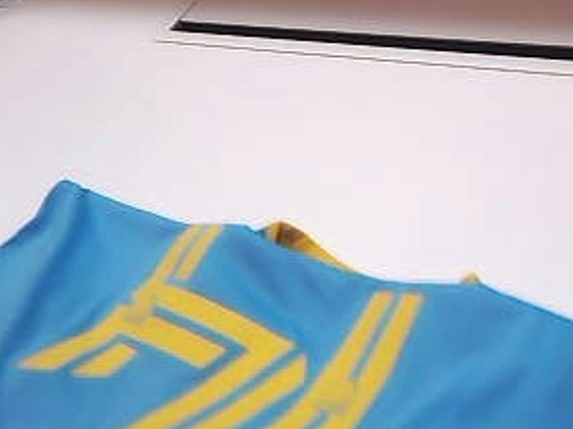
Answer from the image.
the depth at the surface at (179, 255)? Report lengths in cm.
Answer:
The depth is 54.6 cm.
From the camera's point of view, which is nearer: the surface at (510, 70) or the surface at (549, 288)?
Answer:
It's the surface at (549, 288).
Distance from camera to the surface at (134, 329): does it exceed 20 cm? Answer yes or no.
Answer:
Yes
